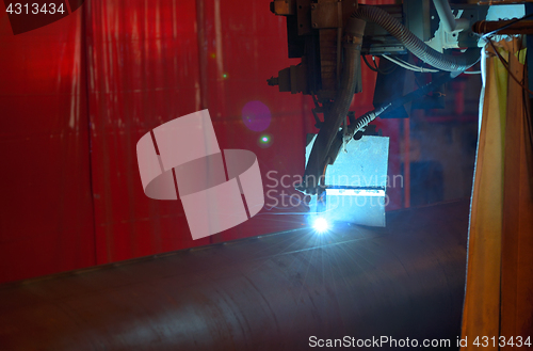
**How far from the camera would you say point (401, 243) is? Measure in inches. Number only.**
62.4

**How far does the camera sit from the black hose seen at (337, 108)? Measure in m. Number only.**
1.489

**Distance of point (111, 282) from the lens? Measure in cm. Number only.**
131.9

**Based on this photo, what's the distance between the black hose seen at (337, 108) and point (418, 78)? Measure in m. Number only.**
0.489

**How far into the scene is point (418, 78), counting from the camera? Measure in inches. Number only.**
73.2

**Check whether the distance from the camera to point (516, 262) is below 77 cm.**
no

